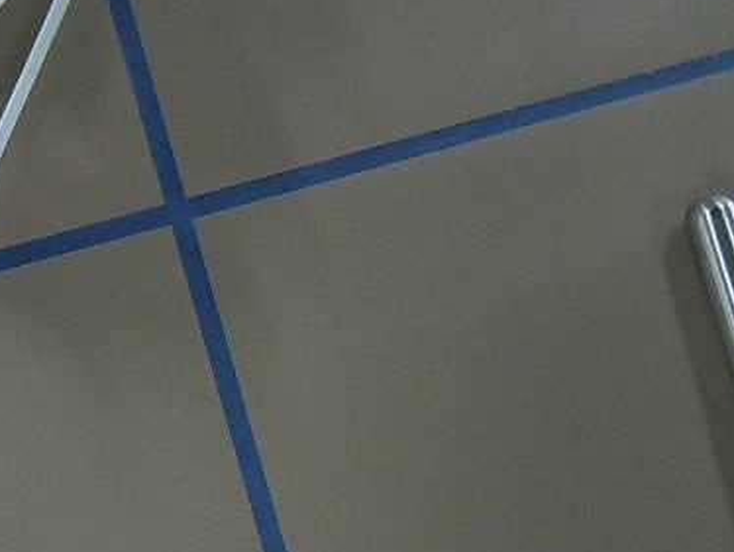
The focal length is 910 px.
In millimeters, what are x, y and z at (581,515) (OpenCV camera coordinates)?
(99, 110, 417)

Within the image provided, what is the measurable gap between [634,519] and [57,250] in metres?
0.291

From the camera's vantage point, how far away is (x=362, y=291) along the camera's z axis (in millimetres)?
422

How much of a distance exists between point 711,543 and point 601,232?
15.2 cm

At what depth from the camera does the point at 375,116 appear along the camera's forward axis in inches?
17.08

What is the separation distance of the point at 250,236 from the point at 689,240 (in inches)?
8.15

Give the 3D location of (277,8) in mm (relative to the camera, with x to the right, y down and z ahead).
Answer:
(-42, -126, 437)

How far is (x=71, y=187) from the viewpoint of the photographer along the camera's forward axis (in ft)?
1.368

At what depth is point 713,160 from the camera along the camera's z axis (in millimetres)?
445

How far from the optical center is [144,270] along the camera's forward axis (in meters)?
0.415

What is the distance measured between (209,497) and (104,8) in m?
0.231

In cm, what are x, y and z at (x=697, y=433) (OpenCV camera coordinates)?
(15.4, 7.3, 42.7)

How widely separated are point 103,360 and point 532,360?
0.197 meters

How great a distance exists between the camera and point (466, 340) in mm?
423

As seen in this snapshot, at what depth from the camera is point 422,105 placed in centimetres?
43.7

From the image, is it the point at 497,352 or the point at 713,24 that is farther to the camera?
the point at 713,24

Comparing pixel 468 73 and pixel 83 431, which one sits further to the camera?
pixel 468 73

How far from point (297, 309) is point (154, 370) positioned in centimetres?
7.0

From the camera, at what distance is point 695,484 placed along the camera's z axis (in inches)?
16.67

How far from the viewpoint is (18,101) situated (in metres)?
0.417

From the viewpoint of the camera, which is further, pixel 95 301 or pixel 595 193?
pixel 595 193
